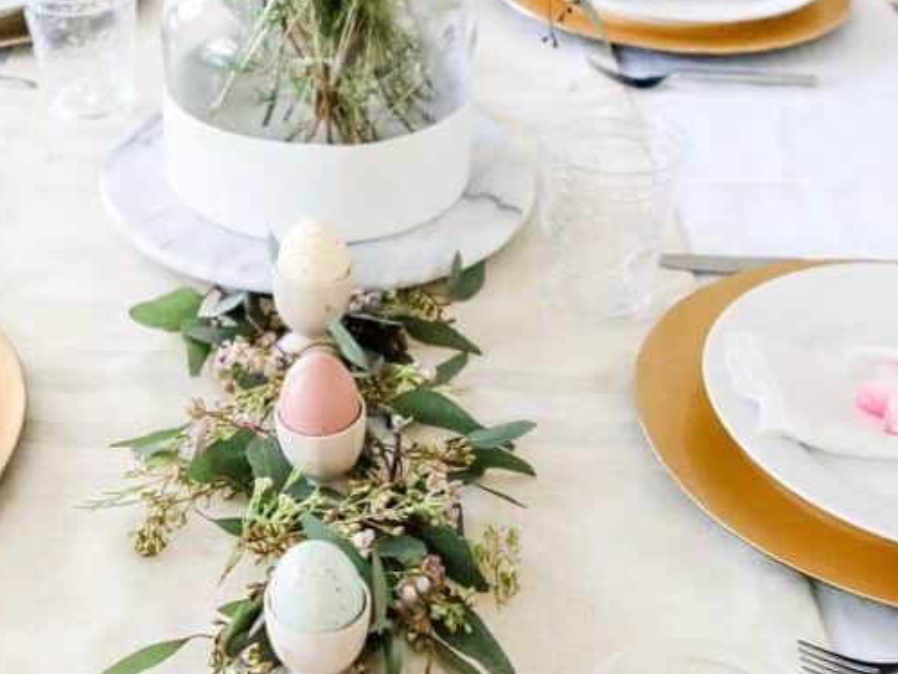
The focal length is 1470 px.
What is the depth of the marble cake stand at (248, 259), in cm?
103.2
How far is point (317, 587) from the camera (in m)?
0.665
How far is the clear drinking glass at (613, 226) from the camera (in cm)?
98.2
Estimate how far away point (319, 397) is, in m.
0.771
